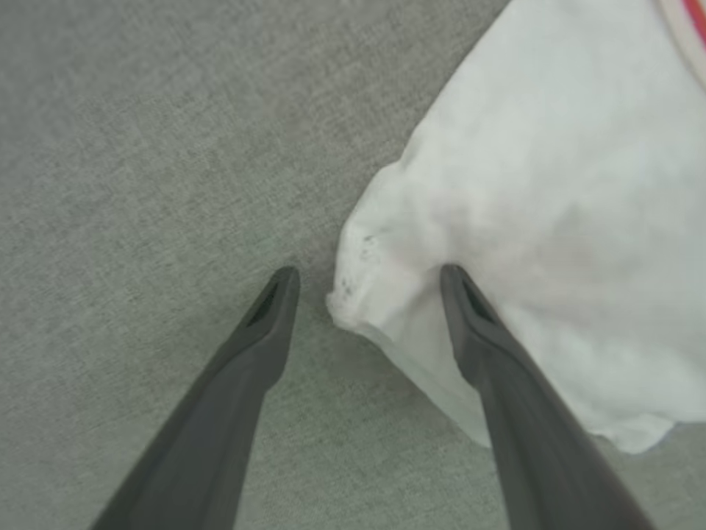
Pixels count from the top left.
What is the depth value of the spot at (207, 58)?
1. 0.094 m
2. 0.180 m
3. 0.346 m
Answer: 1.
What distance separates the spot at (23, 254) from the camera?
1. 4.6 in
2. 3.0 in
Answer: 1.
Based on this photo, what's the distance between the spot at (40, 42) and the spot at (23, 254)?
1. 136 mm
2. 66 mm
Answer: 2.
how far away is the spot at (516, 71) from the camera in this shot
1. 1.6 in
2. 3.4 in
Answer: 2.
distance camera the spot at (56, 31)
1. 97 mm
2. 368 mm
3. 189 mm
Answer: 1.
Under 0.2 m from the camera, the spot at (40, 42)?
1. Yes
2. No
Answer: 1.
